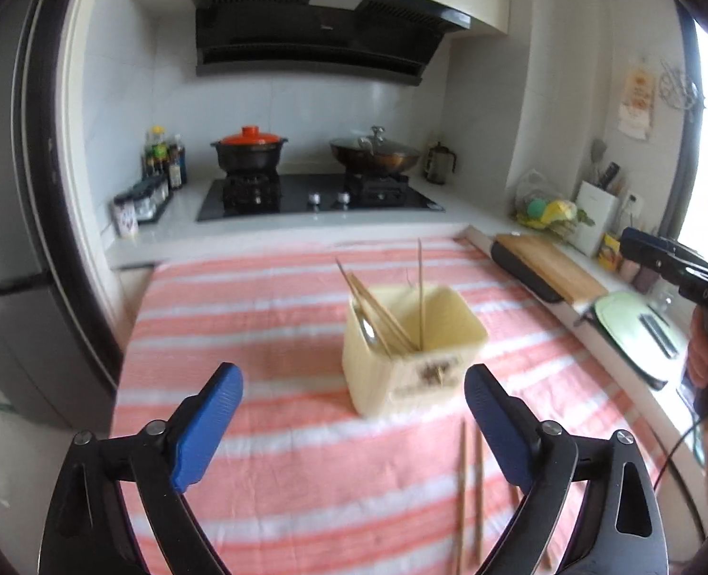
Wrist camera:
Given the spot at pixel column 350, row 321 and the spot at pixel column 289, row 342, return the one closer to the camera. the spot at pixel column 350, row 321
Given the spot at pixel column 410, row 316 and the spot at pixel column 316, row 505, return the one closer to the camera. the spot at pixel column 316, row 505
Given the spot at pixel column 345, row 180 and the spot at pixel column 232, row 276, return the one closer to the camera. the spot at pixel column 232, row 276
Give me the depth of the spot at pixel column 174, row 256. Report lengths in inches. around 23.9 in
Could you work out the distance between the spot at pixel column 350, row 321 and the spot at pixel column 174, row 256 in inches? around 19.7 in
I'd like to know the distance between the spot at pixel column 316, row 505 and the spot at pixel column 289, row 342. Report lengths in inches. around 10.3 in
